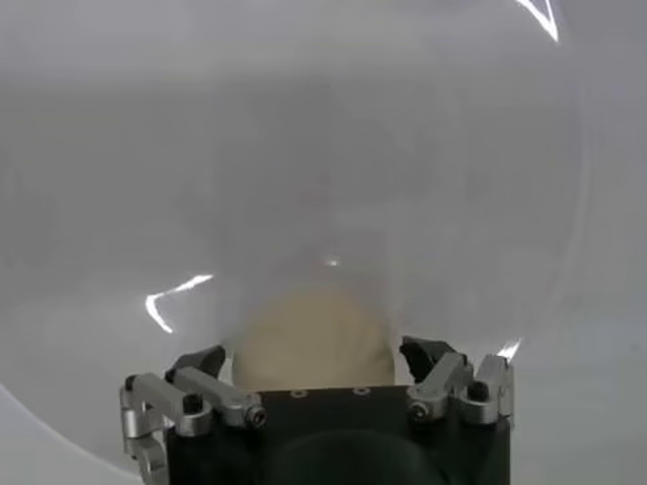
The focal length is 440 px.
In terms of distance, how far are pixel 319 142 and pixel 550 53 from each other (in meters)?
0.129

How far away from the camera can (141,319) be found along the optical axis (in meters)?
0.207

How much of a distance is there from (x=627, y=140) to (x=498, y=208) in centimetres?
9.0

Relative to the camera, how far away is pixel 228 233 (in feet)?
0.700

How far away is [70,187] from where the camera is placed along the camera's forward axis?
0.637 feet

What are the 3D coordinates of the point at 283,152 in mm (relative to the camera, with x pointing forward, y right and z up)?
(216, -20, 45)

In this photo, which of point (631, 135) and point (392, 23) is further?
point (631, 135)

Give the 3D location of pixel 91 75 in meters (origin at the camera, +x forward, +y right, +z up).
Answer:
(0.191, -0.106, 0.076)

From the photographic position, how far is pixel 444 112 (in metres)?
0.232

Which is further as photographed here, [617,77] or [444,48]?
[617,77]

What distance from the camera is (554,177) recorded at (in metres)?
0.245

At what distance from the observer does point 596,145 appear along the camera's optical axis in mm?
255

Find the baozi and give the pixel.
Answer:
(312, 336)

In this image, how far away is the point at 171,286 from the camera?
21.0 cm

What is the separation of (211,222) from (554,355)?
0.684 feet

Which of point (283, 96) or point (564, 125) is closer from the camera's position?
point (283, 96)

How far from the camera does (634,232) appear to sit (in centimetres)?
26.5

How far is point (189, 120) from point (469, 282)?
16.9 cm
